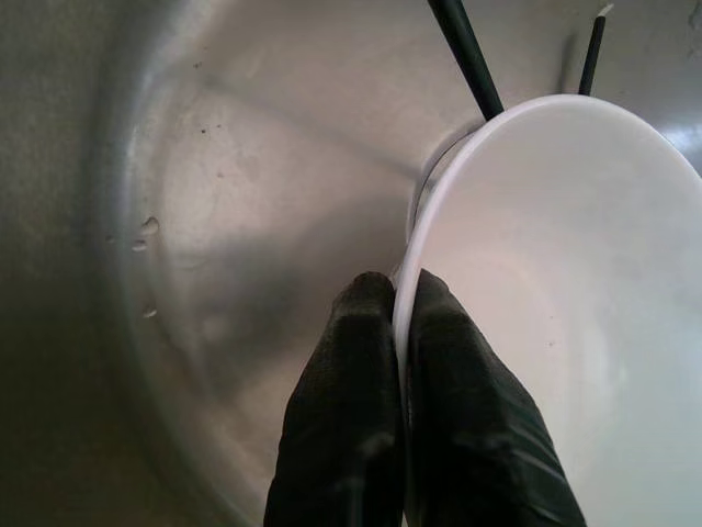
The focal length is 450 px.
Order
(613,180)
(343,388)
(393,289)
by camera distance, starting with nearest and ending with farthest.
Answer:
(343,388) < (393,289) < (613,180)

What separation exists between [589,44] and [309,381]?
7.56 inches

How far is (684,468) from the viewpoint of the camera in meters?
0.139

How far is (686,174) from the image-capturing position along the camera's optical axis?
122mm

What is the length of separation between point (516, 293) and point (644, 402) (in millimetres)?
57

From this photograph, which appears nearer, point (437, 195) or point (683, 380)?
point (437, 195)

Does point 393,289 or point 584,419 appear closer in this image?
point 393,289

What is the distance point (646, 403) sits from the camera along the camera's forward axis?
0.490 feet

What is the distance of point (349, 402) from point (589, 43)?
194 millimetres

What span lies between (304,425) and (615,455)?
5.36 inches

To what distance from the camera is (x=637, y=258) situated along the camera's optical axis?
0.481ft

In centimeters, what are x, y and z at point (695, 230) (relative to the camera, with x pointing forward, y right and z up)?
(13.2, 10.3, 0.8)

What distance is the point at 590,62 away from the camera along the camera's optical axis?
183mm

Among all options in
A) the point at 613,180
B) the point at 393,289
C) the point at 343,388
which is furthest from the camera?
the point at 613,180

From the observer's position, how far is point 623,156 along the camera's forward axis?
0.122 meters

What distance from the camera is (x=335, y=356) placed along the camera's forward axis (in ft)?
0.217

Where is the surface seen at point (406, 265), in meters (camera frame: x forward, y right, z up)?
(0.077, 0.010, -0.001)

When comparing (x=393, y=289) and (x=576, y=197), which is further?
(x=576, y=197)

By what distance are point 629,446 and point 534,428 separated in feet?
0.386

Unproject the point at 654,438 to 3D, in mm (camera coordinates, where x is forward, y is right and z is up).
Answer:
(146, 100, -60)

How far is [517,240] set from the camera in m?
0.147

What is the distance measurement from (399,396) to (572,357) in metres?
0.118

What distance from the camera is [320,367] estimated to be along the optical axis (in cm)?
6.6
